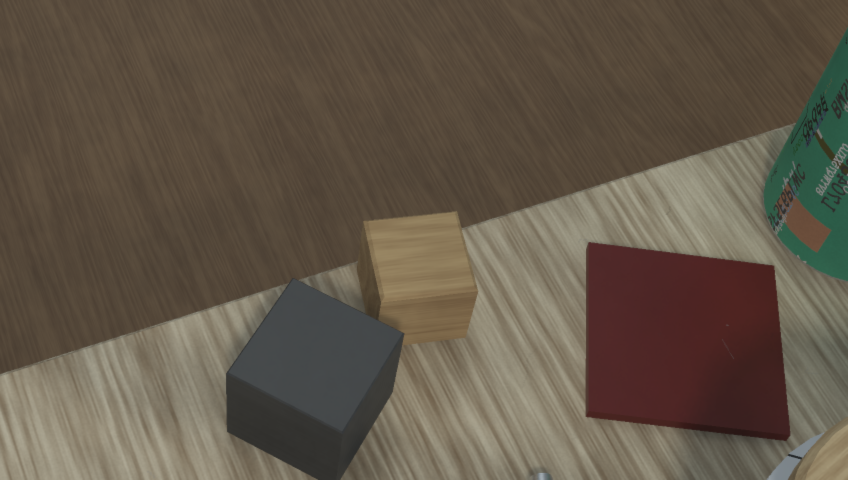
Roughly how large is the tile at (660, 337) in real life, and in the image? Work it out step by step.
Actual span ≈ 7.1 cm
Opposite edges: (586, 329), (782, 352)
Apparent span = √((782 − 586)² + (352 − 329)²) = 197 px
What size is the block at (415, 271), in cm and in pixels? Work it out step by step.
Actual span ≈ 4.5 cm
Opposite edges: (409, 216), (424, 342)
Apparent span = √((424 − 409)² + (342 − 216)²) = 127 px
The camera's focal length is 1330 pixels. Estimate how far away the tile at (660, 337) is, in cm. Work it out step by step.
Depth = focal length × actual span ÷ apparent span = 1330 × 7.1 ÷ 197 = 47.9 cm
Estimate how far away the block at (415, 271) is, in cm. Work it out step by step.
Depth = focal length × actual span ÷ apparent span = 1330 × 4.5 ÷ 127 = 47.1 cm
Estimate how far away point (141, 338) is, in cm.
45.5
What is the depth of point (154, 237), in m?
1.51
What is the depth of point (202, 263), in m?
1.50
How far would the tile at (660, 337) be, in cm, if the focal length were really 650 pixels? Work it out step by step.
Depth = focal length × actual span ÷ apparent span = 650 × 7.1 ÷ 197 = 23.4 cm
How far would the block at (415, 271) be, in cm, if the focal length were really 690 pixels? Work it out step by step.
Depth = focal length × actual span ÷ apparent span = 690 × 4.5 ÷ 127 = 24.4 cm
